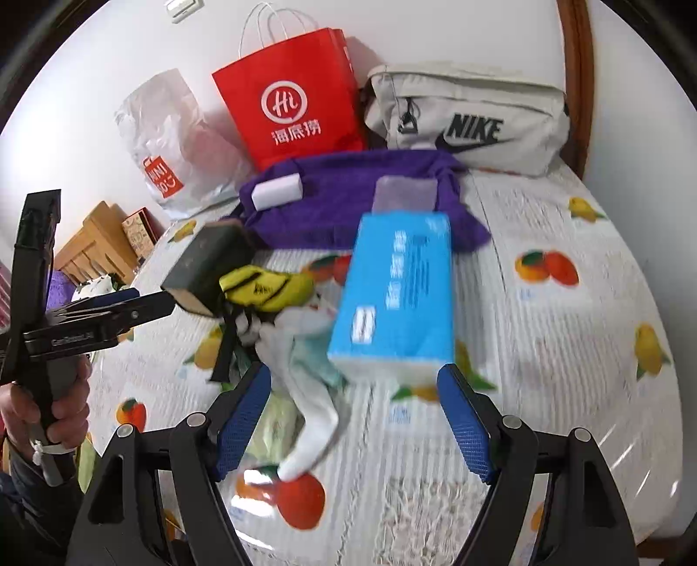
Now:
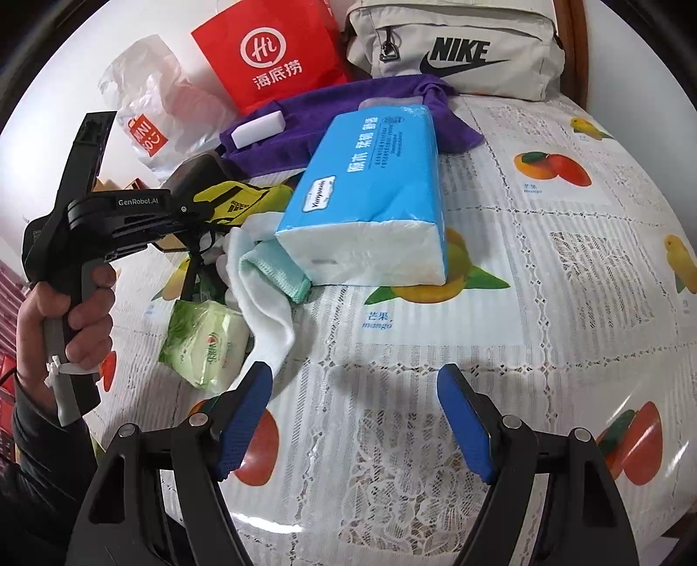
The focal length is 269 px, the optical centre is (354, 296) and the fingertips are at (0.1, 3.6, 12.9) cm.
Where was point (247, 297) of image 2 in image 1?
[298, 389]
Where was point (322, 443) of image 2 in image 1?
[359, 498]
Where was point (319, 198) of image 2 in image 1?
[364, 330]
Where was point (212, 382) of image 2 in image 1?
[274, 455]
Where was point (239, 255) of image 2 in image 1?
[291, 360]
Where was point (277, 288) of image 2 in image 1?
[319, 380]
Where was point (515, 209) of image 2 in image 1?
[510, 318]
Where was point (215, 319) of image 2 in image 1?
[276, 407]
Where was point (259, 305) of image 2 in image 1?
[308, 396]
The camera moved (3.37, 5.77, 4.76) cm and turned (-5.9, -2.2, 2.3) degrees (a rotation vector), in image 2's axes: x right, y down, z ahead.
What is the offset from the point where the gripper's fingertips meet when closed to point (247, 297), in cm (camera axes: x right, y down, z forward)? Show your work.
Same point in image 1: (298, 389)
Lens distortion: too large to triangulate
Depth ≈ 15.2 cm
Right of the camera ≈ -6.4 cm
Down from the camera ≈ 0.0 cm
Offset = (right, down, depth) - fingertips = (-6.4, 0.0, 15.2) - (0.1, 3.6, 12.9) = (-6.5, -3.6, 2.3) cm
Would the fingertips close on that exact spot? no
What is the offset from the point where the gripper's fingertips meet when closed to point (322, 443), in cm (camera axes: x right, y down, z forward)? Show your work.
Same point in image 1: (359, 498)
Lens distortion: too large to triangulate
Depth ≈ 12.8 cm
Right of the camera ≈ -1.7 cm
Down from the camera ≈ 7.9 cm
Offset = (right, down, depth) - fingertips = (-1.7, 7.9, 12.8) - (0.1, 3.6, 12.9) = (-1.8, 4.3, -0.1) cm
Would the fingertips close on that exact spot? no
